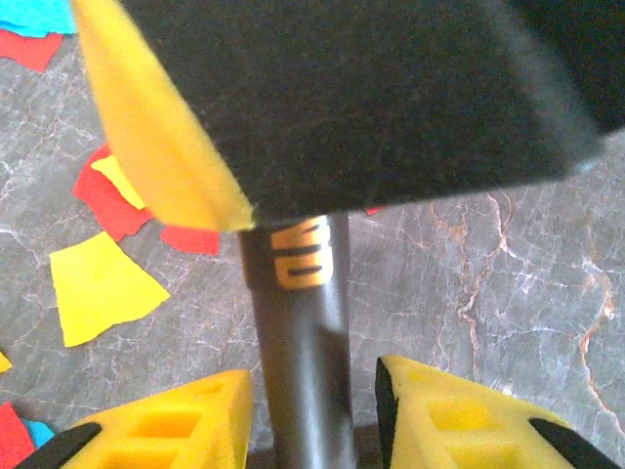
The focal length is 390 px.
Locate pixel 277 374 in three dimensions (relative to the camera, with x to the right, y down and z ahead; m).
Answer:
(-0.006, 0.027, 0.076)

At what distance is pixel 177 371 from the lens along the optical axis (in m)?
0.190

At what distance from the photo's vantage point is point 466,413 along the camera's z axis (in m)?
0.070

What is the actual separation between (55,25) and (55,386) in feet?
0.735

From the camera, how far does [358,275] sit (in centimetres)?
21.0

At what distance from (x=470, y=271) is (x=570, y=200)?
8.3 cm

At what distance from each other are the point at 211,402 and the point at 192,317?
13.4 cm

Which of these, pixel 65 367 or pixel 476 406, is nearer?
pixel 476 406

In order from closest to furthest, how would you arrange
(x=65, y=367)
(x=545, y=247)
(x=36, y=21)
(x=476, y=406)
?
1. (x=476, y=406)
2. (x=65, y=367)
3. (x=545, y=247)
4. (x=36, y=21)

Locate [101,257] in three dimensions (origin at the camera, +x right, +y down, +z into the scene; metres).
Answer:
(-0.110, 0.012, 0.204)

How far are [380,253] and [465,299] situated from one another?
0.052m

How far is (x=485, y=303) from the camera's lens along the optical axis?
0.209 metres

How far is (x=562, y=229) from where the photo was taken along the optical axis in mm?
225

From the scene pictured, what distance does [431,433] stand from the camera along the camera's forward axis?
6.1 centimetres

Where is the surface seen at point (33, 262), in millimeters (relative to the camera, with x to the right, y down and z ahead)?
(-146, 14, 202)

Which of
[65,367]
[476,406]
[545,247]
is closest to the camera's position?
[476,406]

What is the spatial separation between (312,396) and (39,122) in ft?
0.802

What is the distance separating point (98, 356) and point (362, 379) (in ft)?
0.436

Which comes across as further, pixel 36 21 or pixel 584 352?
pixel 36 21

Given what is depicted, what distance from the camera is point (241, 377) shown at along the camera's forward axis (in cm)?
8.3

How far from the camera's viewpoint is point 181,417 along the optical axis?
0.229 feet

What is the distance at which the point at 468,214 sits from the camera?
225 millimetres
